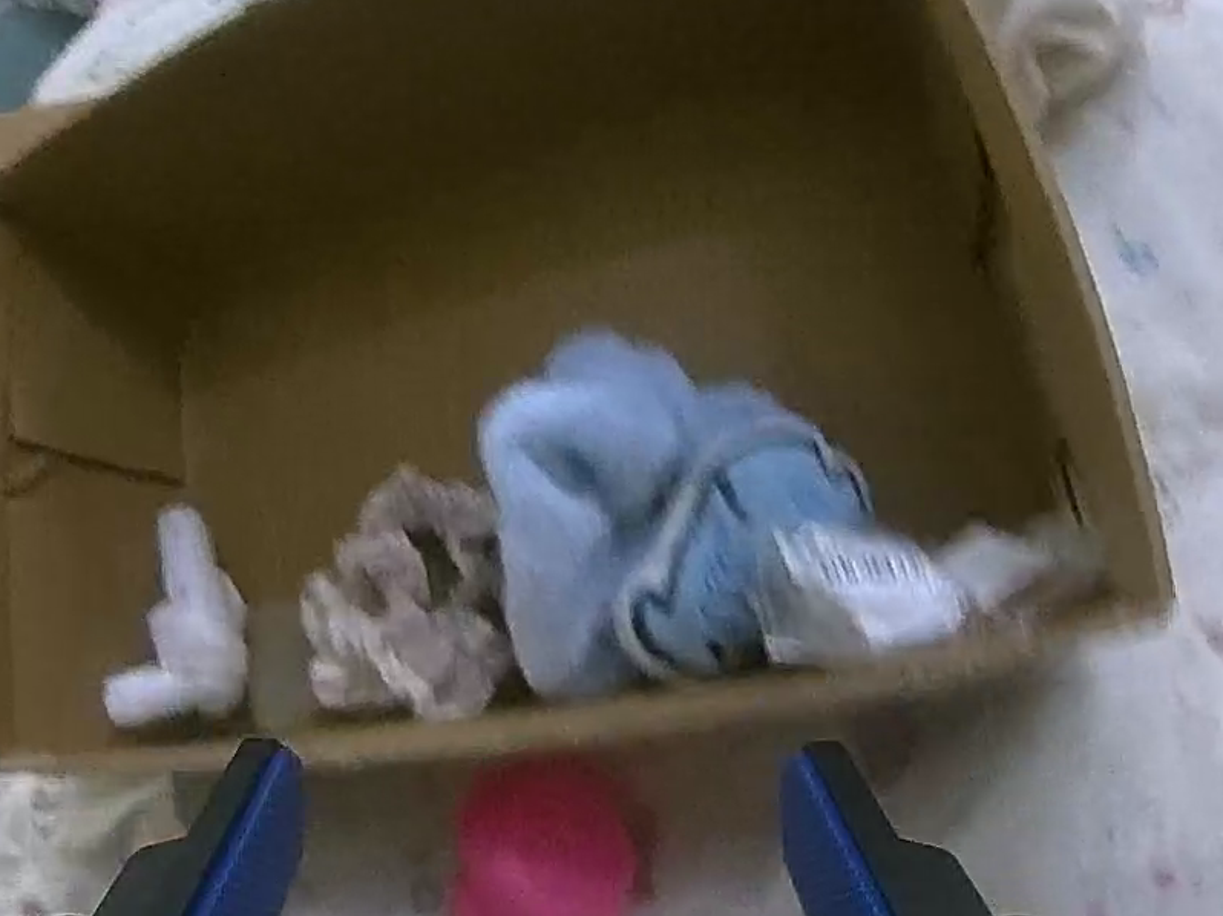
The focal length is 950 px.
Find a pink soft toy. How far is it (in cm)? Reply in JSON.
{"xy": [546, 864], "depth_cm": 20.0}
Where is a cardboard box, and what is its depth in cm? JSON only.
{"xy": [1018, 195], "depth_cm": 14.9}
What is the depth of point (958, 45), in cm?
15.7
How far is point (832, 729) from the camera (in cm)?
21.3
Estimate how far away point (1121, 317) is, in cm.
22.5
